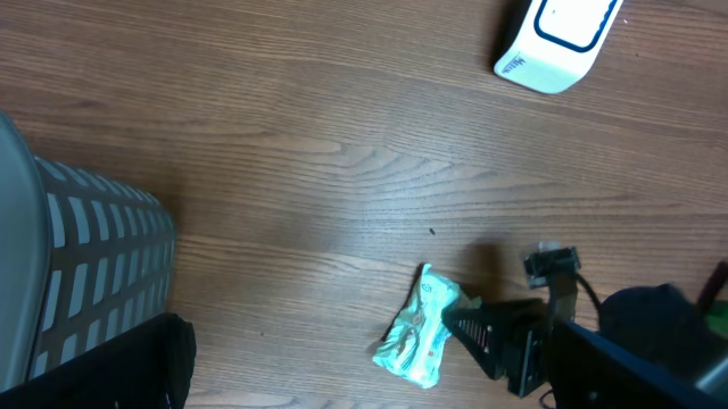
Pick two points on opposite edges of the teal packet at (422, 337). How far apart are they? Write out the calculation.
Actual span ≈ 11.3 cm
Opposite edges: (401, 376), (453, 282)
Span in the image = √((453 − 401)² + (376 − 282)²) = 107 px
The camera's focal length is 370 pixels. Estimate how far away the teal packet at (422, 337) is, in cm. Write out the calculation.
Distance from the camera = focal length × actual span ÷ span in the image = 370 × 11.3 ÷ 107 = 39.1 cm
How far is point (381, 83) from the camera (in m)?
0.42
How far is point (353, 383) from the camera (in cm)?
41.2
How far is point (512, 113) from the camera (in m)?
0.44
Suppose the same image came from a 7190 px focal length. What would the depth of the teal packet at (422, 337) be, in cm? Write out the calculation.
Distance from the camera = focal length × actual span ÷ span in the image = 7190 × 11.3 ÷ 107 = 759.3 cm
